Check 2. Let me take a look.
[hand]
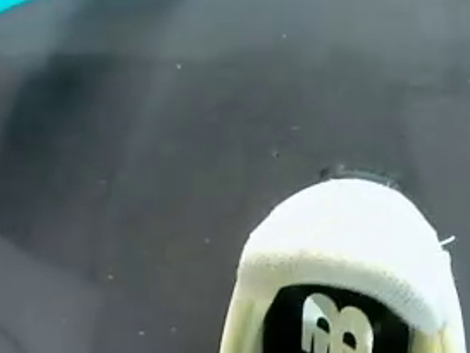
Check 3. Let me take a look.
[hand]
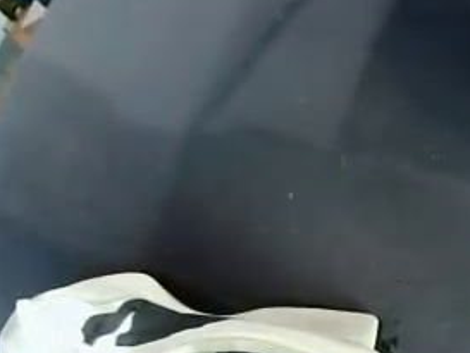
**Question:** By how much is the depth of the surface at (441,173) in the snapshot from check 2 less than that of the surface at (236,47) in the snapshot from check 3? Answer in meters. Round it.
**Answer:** 0.12 m

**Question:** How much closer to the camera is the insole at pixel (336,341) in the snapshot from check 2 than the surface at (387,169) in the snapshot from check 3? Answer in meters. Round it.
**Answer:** 0.10 m

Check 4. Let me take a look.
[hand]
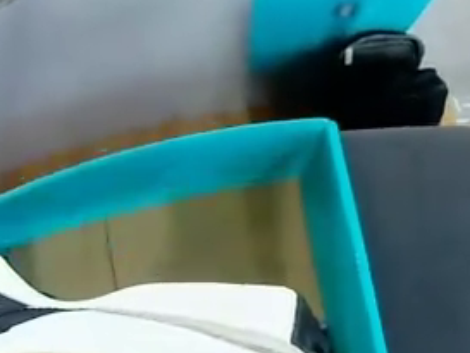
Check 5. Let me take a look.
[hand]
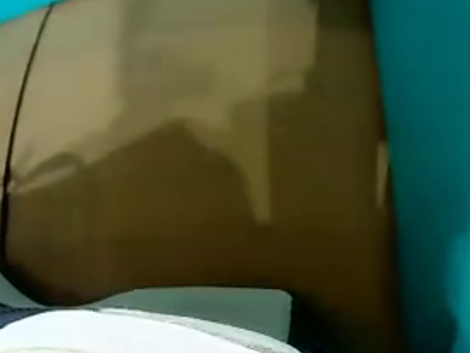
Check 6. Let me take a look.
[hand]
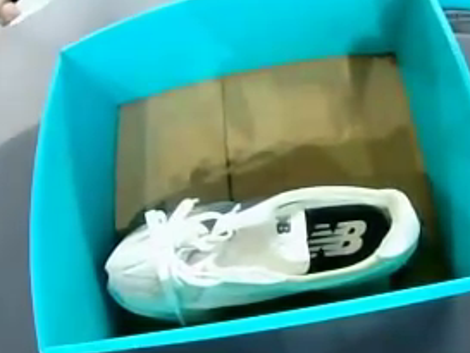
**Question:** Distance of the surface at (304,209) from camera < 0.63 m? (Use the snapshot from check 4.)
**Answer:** yes

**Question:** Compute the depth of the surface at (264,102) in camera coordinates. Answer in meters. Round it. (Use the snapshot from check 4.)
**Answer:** 1.21 m

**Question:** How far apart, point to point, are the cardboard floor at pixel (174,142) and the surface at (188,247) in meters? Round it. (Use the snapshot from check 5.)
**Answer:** 0.05 m

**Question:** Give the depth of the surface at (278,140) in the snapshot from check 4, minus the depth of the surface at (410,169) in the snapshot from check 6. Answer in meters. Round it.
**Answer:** -0.08 m

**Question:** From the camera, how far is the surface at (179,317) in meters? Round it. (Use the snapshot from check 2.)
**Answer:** 0.19 m

